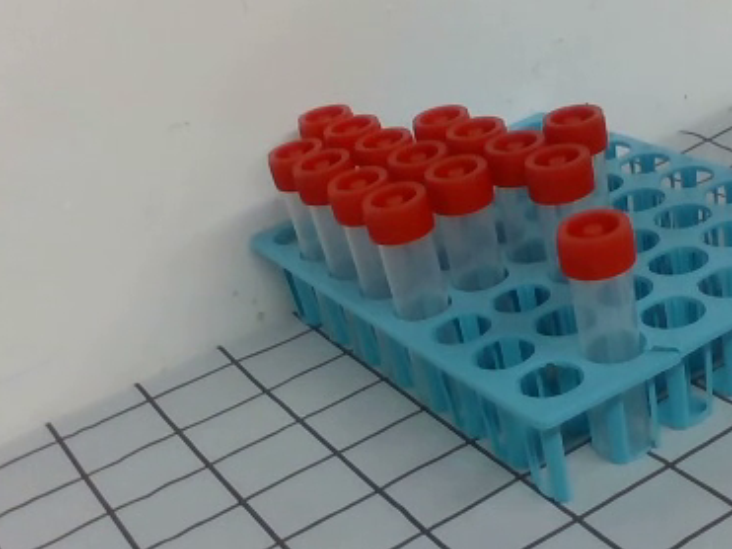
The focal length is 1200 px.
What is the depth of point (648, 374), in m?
0.472
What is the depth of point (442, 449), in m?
0.539
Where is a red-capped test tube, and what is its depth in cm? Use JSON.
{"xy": [460, 186], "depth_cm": 51.9}
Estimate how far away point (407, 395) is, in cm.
58.5
